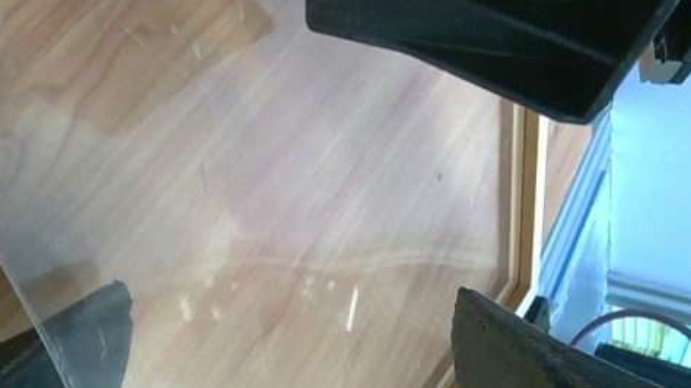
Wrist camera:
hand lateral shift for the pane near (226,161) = 0.7 inches to the left
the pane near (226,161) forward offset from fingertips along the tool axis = 2.0 inches
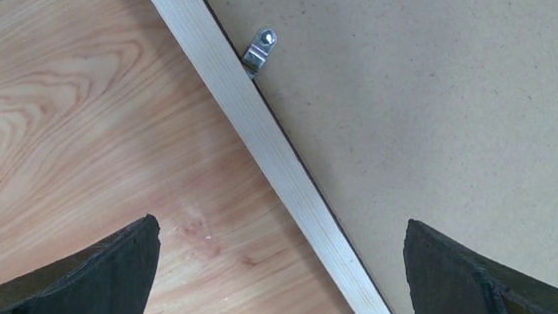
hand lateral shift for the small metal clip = 0.3 inches to the left
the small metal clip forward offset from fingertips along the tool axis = 3.3 inches
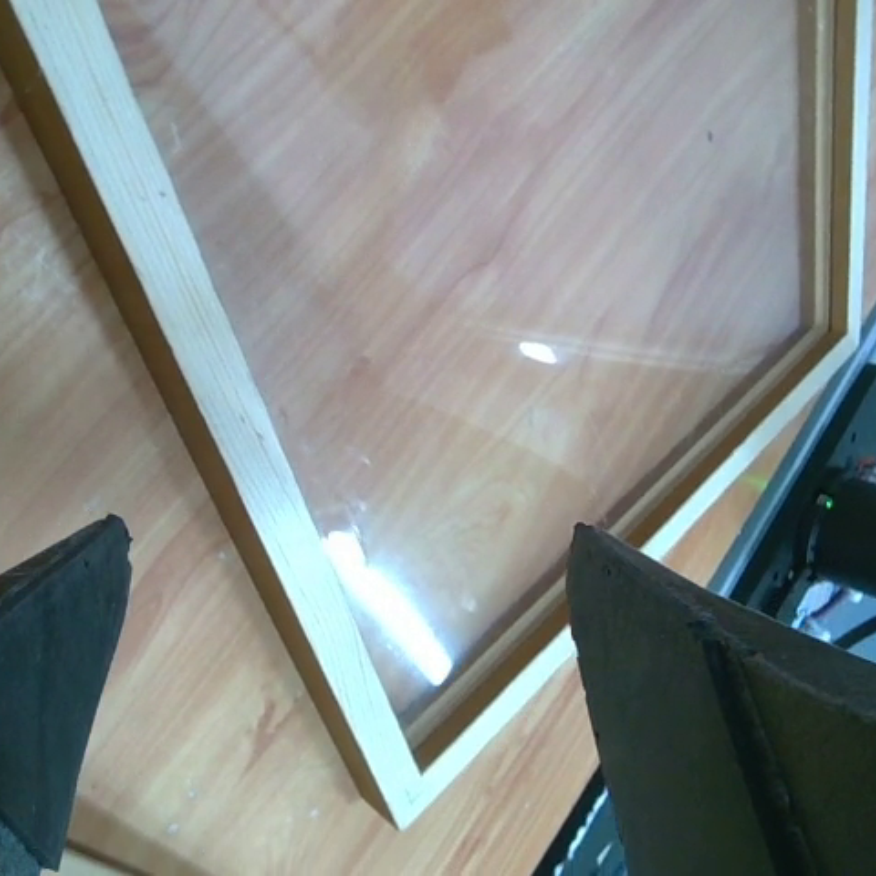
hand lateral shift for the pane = 1.6 inches to the right
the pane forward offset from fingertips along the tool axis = 5.1 inches
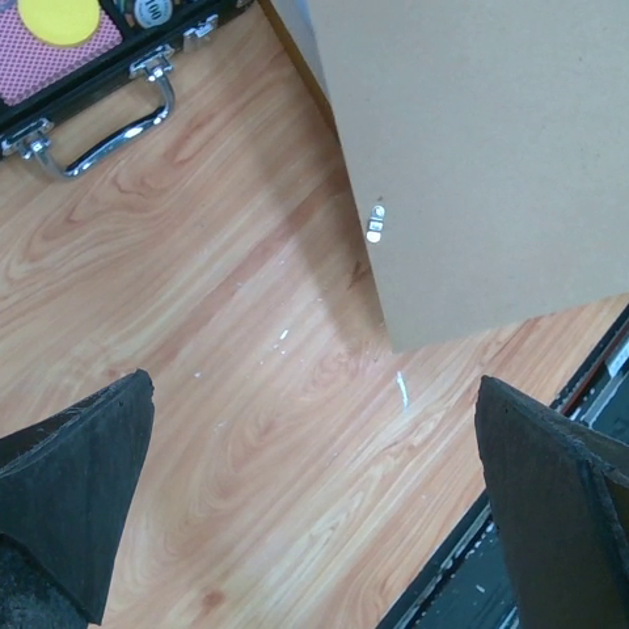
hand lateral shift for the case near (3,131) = 7.6 inches to the left
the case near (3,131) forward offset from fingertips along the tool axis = 8.9 inches
